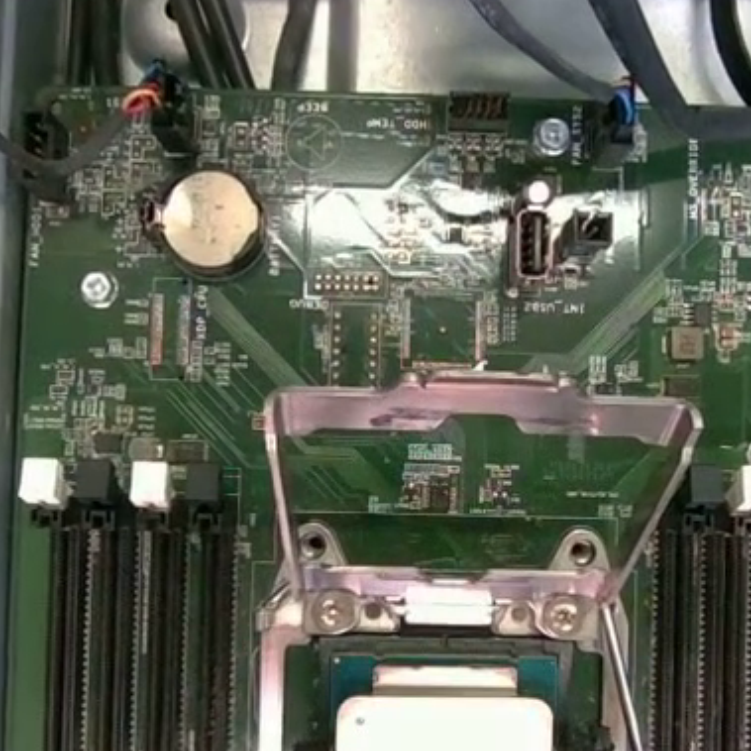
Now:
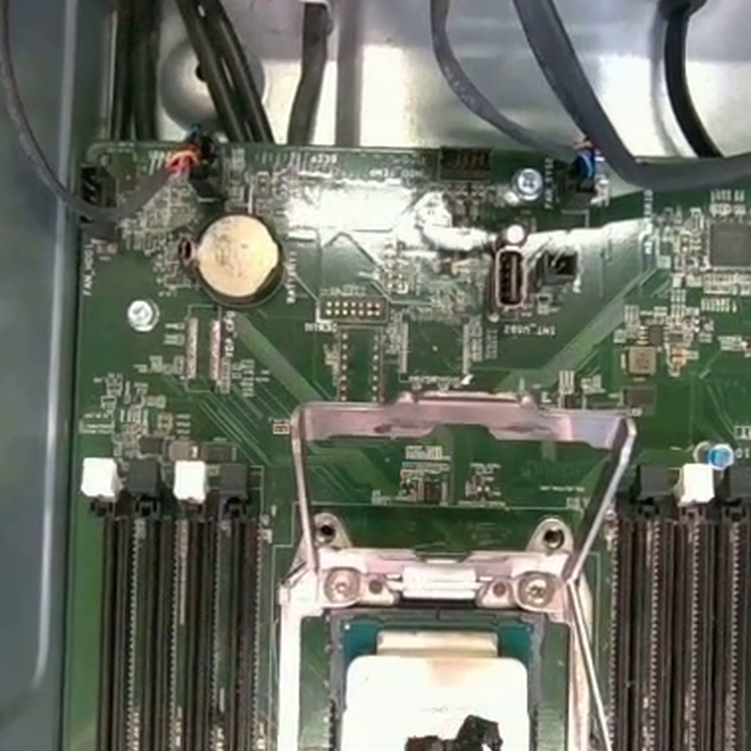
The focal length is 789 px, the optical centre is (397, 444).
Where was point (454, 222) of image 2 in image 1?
[465, 181]
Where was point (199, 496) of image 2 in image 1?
[161, 502]
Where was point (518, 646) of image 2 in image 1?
[541, 682]
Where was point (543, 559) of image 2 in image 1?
[573, 578]
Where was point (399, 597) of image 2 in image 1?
[400, 623]
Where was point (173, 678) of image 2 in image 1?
[133, 718]
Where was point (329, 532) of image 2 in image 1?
[319, 545]
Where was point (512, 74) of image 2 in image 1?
[533, 12]
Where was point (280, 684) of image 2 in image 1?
[260, 725]
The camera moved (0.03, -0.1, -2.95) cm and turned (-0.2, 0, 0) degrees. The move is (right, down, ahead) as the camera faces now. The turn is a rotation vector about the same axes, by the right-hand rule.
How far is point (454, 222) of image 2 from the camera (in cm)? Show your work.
Match in image 1: (465, 181)
Lens distortion: small
Without the rotation = (465, 181) rotated by (0.2, 0, 0) degrees = (465, 178)
Parallax in y = 178 - 222 = -44 px
Pixels from centre = 178 - 444 = -266 px
Depth = (focal length × move down - pixels from centre × move ahead) / parallax = (789 × (-0.1) - (-266) × (-2.95)) / (-44) = (-78.9 - 784.7) / (-44) = -863.6 / (-44) = 19.6 cm
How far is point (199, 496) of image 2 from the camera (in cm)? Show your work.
Match in image 1: (161, 502)
Lens distortion: small
Without the rotation = (161, 502) rotated by (0.2, 0, 0) degrees = (161, 499)
Parallax in x = 161 - 199 = -38 px
Pixels from centre = 161 - 397 = -236 px
Depth = (focal length × move right - pixels from centre × move ahead) / parallax = (789 × 0.03 - (-236) × (-2.95)) / (-38) = (23.67 - 696.2) / (-38) = -672.53 / (-38) = 17.7 cm
